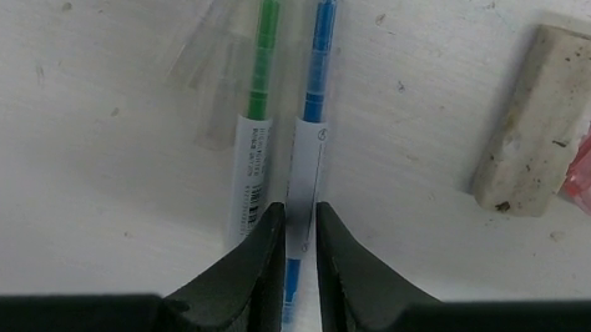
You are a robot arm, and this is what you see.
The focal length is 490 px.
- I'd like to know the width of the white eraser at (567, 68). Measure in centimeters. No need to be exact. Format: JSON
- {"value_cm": 2}
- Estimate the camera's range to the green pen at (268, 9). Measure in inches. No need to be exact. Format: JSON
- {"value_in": 5}
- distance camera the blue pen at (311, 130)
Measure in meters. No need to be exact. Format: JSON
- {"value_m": 0.14}
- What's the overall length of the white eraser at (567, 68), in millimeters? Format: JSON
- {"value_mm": 53}
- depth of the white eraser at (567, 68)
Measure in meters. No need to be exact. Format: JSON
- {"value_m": 0.13}
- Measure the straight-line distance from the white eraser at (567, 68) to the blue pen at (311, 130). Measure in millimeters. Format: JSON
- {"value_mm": 70}
